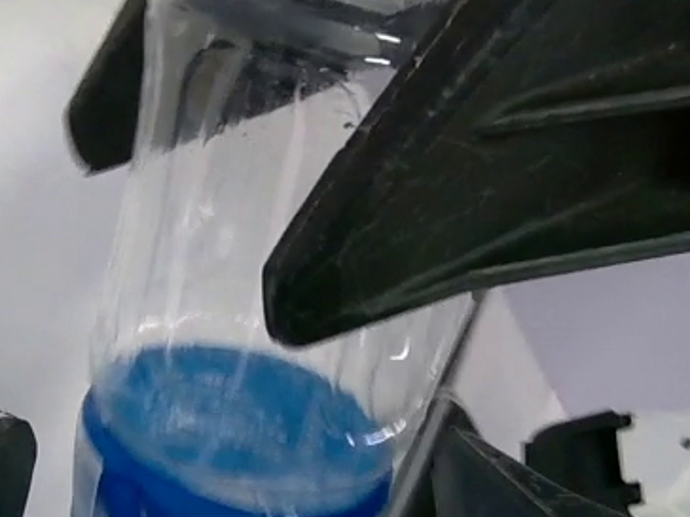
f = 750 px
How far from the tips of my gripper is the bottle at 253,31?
Approx. 3.1 inches

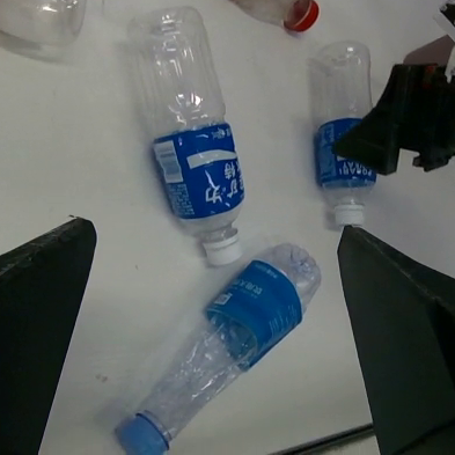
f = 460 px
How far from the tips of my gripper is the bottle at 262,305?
Approx. 9.4 inches

